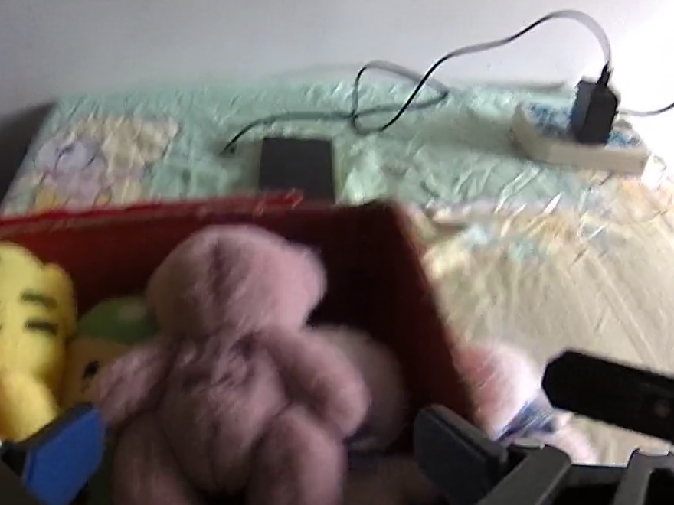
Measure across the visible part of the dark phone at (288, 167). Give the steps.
Actual size ≈ 6.8 cm
Endpoints: (259, 165), (333, 170)
Size in the image = sqrt((333 - 259)^2 + (170 - 165)^2) = 74 px
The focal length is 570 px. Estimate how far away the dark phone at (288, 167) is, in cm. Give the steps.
Distance from the camera = focal length * actual size / size in the image = 570 * 6.8 / 74 = 52.4 cm
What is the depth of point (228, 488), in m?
0.192
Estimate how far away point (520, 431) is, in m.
0.277
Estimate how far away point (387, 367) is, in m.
0.242
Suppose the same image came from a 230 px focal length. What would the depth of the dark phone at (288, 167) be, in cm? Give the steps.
Distance from the camera = focal length * actual size / size in the image = 230 * 6.8 / 74 = 21.1 cm
